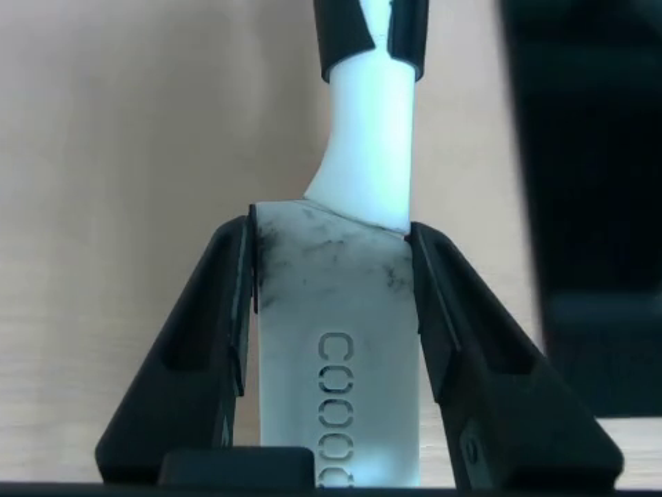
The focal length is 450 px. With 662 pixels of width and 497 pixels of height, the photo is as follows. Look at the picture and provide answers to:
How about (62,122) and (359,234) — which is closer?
(359,234)

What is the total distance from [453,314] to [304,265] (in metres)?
0.042

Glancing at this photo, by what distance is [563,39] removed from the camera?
0.837 ft

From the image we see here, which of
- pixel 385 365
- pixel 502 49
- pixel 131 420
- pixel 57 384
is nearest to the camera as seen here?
pixel 131 420

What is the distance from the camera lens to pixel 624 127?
24.7 centimetres

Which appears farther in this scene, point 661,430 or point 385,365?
point 661,430

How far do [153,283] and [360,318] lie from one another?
10.5 centimetres

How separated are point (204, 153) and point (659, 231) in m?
0.225

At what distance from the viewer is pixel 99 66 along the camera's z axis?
208 millimetres

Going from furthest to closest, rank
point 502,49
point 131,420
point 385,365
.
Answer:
1. point 502,49
2. point 385,365
3. point 131,420

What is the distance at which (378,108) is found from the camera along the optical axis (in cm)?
12.4

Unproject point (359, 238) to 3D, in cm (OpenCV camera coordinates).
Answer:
(0.7, -0.3, 12.4)

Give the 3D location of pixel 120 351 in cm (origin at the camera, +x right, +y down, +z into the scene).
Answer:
(-8.5, 4.1, 17.7)

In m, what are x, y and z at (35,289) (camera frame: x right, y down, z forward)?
(-0.121, 0.017, 0.177)

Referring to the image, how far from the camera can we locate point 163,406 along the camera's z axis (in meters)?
0.072

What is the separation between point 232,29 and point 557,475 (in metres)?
0.228

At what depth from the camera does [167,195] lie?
0.645 ft

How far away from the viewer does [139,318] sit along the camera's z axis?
18.1 centimetres

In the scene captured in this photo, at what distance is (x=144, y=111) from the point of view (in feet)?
0.673

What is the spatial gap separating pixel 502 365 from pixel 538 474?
0.079 ft

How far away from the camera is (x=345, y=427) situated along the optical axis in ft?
0.386

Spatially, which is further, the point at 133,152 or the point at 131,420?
the point at 133,152

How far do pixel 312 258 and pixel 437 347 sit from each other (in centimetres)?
4.0
